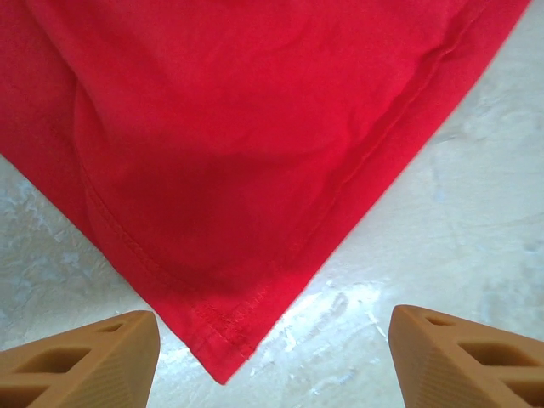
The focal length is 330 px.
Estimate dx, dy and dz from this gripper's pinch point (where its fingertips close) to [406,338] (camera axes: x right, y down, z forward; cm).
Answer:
(3.4, 0.1, -1.0)

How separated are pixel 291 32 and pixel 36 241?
0.476ft

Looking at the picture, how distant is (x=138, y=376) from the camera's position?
0.08 m

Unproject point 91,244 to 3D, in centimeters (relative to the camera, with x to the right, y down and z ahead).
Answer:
(-7.4, 1.8, 13.7)

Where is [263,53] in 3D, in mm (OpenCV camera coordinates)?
(-3, -69, 155)

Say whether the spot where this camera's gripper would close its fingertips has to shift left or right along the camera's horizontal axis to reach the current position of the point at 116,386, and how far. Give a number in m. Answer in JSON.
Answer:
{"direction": "left", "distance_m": 0.034}

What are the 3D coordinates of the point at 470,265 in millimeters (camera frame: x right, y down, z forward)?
(120, 38, 195)

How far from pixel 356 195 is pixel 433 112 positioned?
66mm

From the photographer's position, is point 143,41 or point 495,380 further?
point 143,41

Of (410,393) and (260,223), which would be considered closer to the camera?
(410,393)

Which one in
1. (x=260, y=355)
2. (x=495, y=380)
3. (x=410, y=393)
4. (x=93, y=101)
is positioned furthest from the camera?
(x=260, y=355)

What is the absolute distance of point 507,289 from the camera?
203 mm

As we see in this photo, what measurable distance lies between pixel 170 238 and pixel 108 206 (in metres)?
0.03

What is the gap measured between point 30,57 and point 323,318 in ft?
0.57

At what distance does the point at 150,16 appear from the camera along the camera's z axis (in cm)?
14.0

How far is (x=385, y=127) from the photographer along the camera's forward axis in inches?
6.87

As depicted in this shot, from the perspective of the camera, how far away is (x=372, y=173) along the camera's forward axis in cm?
17.3

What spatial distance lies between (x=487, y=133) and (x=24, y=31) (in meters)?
0.24

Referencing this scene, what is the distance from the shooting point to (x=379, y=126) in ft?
0.57

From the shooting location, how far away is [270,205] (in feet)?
0.52

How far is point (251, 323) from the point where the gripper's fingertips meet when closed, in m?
0.07

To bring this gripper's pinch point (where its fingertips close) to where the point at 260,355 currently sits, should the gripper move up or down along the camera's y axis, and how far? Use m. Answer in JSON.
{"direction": "down", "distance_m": 0.040}

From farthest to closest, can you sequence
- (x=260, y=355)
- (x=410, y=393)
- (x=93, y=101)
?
(x=260, y=355) → (x=93, y=101) → (x=410, y=393)

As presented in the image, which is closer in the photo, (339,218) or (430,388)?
(430,388)

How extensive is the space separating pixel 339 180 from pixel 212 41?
0.293ft

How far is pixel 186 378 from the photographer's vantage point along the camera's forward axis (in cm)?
14.9

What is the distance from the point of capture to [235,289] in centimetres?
15.3
